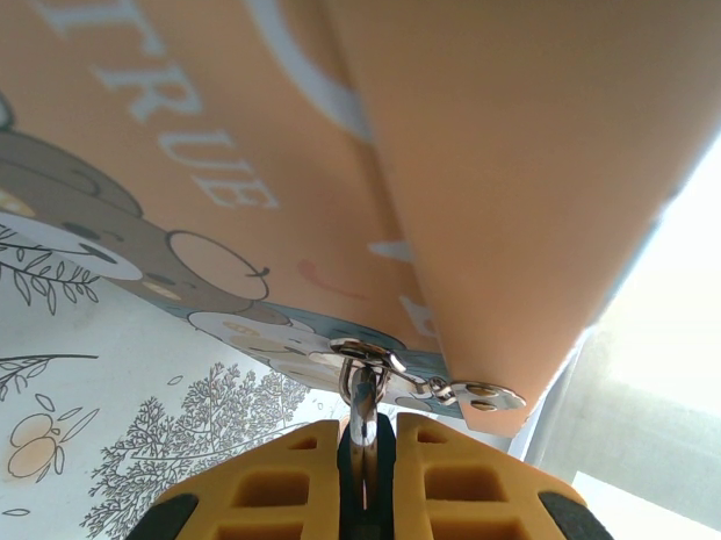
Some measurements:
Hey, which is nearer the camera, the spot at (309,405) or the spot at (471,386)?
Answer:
The spot at (471,386).
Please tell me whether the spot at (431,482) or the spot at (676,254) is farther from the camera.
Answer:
The spot at (676,254).
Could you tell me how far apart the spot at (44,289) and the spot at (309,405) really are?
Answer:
About 0.163 meters.
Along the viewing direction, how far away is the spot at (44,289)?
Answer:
About 0.096 meters.
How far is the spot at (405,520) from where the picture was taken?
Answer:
About 0.057 meters.
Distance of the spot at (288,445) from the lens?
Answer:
About 0.078 meters.
